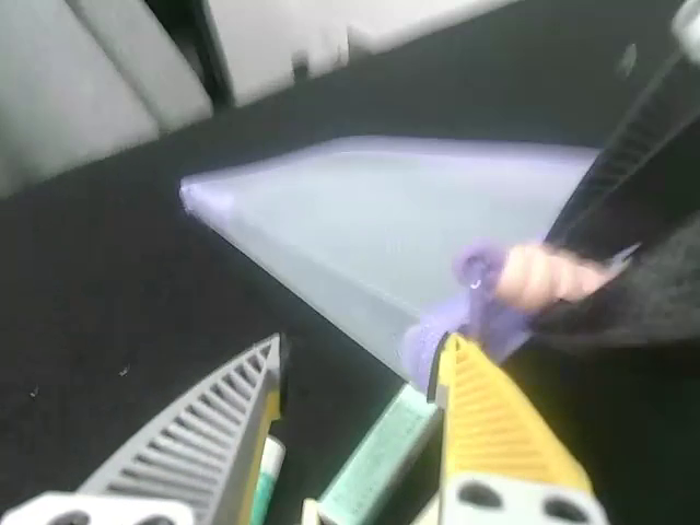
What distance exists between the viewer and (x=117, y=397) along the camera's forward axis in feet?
0.77

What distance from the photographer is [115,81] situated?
47.2cm

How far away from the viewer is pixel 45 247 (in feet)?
1.05

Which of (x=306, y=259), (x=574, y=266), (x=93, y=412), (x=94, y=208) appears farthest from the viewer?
(x=94, y=208)

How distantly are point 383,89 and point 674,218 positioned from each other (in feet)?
1.03

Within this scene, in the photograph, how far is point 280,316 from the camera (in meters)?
0.25

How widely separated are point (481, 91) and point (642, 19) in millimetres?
164

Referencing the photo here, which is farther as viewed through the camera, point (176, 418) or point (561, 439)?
point (561, 439)

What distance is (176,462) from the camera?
0.08 meters

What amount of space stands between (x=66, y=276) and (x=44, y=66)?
0.820 feet

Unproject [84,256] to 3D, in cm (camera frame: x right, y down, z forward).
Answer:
(-15.6, 0.0, 30.8)

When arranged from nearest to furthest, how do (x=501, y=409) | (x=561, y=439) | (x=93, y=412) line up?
(x=501, y=409) → (x=561, y=439) → (x=93, y=412)

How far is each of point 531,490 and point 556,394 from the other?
14.8 cm

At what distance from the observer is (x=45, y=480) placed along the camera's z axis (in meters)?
0.21

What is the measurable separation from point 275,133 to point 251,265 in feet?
0.44

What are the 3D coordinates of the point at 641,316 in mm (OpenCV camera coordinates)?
(60, 12, 98)

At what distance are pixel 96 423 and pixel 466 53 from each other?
1.234 ft

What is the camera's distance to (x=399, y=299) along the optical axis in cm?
24.8

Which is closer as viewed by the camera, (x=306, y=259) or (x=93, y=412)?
(x=93, y=412)

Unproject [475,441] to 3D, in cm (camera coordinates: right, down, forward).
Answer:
(2.4, 3.2, 8.6)

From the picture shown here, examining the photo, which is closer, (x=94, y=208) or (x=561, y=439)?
(x=561, y=439)

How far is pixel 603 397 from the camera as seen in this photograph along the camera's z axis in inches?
7.84

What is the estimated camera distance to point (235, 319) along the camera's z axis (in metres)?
0.26
